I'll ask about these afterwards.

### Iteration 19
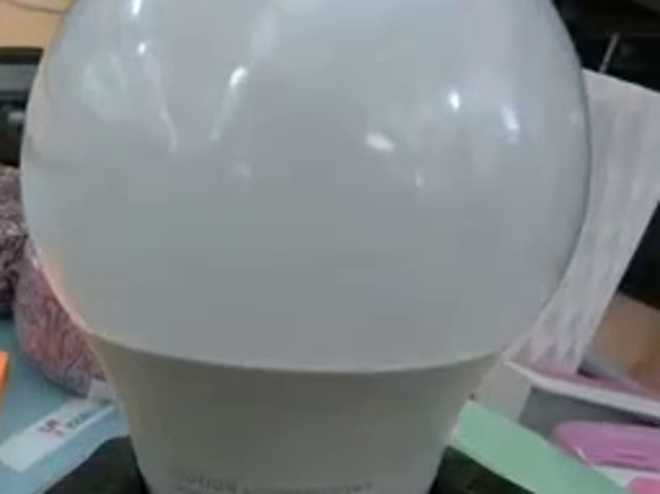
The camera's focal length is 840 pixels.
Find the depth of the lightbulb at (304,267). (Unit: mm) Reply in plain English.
Close to 67 mm.
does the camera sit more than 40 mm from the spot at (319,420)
Yes
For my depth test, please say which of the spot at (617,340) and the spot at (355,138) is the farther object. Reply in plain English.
Looks like the spot at (617,340).

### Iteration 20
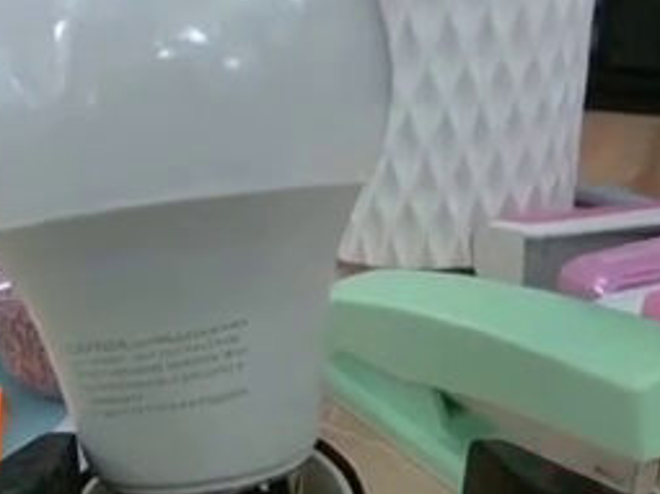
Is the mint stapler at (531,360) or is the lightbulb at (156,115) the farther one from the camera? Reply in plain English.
I think the mint stapler.
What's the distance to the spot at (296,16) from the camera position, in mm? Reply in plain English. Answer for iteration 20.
Roughly 81 mm.
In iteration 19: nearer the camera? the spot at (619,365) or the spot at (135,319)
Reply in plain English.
I'd say the spot at (135,319).
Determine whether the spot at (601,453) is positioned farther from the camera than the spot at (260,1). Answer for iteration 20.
Yes
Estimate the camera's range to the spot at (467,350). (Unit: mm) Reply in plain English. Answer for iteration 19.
Close to 74 mm.
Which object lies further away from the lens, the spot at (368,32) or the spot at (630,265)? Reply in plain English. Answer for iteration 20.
The spot at (630,265) is the more distant one.
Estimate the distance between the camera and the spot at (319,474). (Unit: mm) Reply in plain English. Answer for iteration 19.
The depth is 79 mm.
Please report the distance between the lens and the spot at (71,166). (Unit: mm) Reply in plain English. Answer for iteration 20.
It's roughly 75 mm from the lens.
